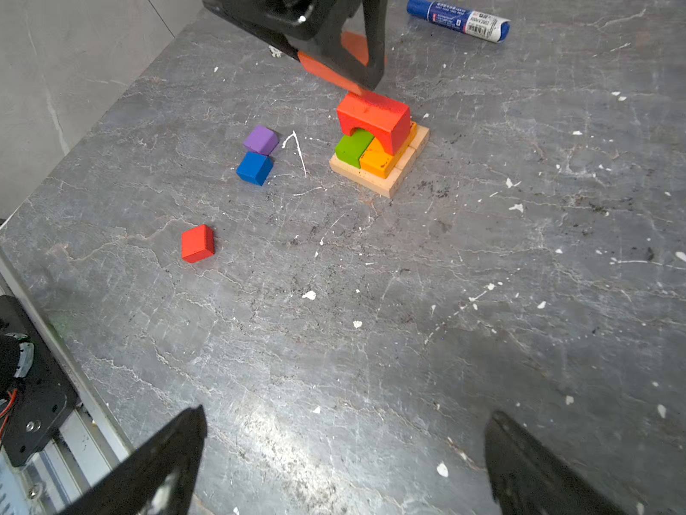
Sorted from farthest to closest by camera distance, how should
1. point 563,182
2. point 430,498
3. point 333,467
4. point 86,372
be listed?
point 86,372, point 563,182, point 333,467, point 430,498

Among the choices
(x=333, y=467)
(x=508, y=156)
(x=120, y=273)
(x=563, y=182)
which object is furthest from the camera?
(x=120, y=273)

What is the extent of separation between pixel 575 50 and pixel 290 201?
326 millimetres

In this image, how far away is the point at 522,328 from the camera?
21.8cm

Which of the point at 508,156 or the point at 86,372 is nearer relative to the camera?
the point at 508,156

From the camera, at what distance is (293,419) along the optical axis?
235mm

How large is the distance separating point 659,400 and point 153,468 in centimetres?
27.8

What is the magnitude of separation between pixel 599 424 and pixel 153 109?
0.61 m

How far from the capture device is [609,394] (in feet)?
0.63

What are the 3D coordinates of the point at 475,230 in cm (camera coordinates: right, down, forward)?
(11.6, -2.2, 25.3)

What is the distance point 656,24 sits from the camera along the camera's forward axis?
28.1 centimetres

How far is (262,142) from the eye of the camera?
334 millimetres

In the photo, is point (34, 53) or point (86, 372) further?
point (34, 53)

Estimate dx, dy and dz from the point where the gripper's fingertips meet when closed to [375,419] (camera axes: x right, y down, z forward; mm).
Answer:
(25, 65, 127)

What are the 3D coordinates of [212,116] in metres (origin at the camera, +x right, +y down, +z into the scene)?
(-0.179, -0.181, 0.399)

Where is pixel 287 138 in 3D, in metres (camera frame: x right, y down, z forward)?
(-0.067, -0.134, 0.348)

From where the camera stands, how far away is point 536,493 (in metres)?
0.07

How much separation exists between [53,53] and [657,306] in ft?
2.63

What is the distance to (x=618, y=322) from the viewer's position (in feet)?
0.67

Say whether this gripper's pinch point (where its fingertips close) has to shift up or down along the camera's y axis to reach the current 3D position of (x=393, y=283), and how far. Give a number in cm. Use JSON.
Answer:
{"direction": "up", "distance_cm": 2.9}

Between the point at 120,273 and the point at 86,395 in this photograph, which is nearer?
the point at 86,395

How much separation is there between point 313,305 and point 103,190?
0.35 meters

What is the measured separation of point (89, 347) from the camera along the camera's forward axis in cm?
31.1

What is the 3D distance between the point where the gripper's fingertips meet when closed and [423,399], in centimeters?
14.6

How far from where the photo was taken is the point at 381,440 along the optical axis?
0.21 m

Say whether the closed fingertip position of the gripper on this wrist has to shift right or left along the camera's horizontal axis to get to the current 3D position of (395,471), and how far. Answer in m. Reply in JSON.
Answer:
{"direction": "right", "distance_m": 0.038}

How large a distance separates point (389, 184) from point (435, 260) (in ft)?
0.26
